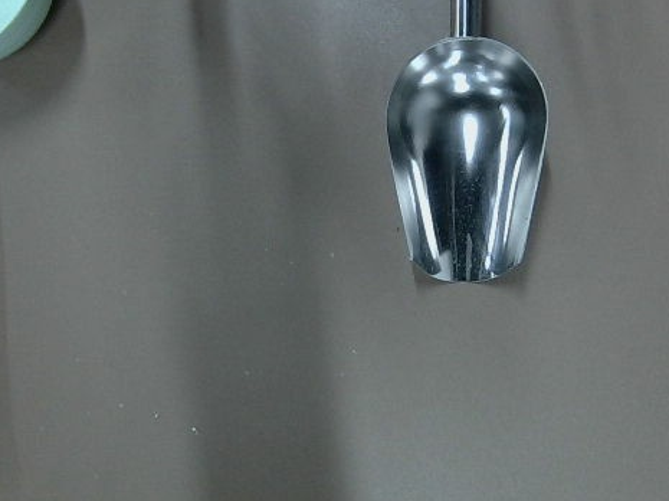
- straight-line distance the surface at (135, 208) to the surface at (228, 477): 18.6 cm
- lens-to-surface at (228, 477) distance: 43.2 cm
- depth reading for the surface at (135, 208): 45.7 cm
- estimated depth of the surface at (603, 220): 41.2 cm
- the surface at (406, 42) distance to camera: 44.1 cm
